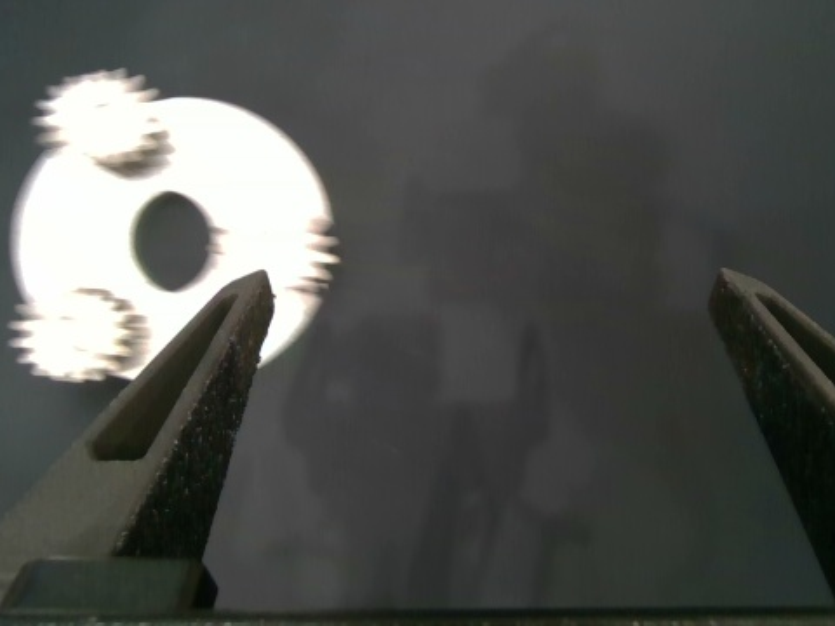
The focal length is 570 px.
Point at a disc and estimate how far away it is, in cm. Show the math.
Location: (251, 174)
Endpoints: (13, 254), (331, 217)
Apparent span = √((331 − 13)² + (254 − 217)²) = 320 px
True span ≈ 15.6 cm
Depth = focal length × true span ÷ apparent span = 570 × 15.6 ÷ 320 = 27.8 cm
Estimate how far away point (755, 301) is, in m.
0.11
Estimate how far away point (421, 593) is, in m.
0.29
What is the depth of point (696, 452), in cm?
30.5
